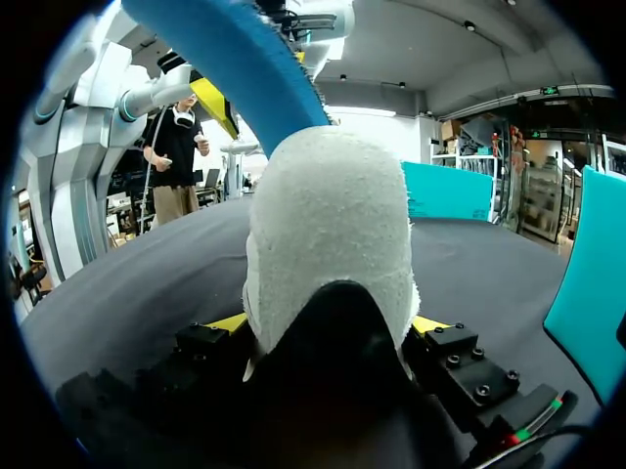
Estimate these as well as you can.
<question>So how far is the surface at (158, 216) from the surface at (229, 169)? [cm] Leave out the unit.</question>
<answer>111</answer>
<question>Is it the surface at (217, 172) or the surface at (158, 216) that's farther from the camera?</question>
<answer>surface at (217, 172)</answer>
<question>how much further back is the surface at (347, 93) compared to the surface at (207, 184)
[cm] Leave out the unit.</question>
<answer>201</answer>
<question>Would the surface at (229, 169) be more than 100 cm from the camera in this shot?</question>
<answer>yes</answer>
